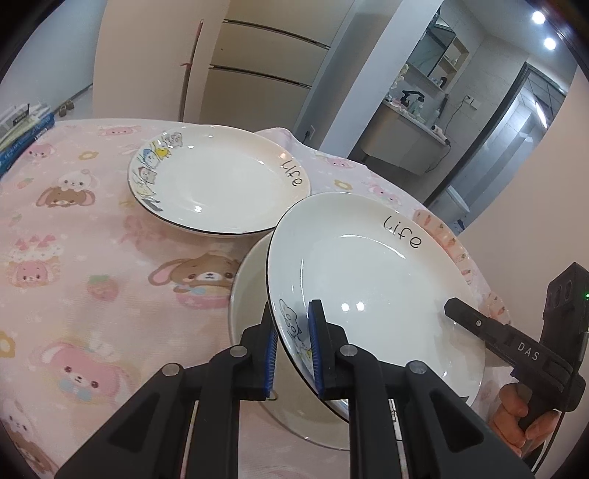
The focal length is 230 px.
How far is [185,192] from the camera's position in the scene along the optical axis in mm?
218

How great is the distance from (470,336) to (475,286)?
294 mm

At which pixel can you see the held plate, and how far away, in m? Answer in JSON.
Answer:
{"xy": [368, 280], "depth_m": 0.168}

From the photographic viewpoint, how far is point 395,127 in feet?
4.19

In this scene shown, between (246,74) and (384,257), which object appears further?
(246,74)

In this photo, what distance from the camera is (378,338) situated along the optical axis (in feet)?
0.46

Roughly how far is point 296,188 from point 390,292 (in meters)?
0.16

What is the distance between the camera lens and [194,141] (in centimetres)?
25.7

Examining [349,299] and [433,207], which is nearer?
[349,299]

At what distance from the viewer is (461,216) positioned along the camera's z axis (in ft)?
6.63

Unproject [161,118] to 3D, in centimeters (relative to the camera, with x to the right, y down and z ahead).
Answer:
(-88.3, -86.8, 113.0)

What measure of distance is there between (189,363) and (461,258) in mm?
354

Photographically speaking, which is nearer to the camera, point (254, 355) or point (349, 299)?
point (254, 355)

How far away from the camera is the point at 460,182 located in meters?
2.50

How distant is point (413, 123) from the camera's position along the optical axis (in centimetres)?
126.4

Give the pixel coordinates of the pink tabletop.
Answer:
(92, 265)

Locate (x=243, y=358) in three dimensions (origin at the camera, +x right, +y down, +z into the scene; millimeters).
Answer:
(-18, 39, 72)

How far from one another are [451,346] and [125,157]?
0.42 meters

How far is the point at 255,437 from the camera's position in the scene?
0.11 metres
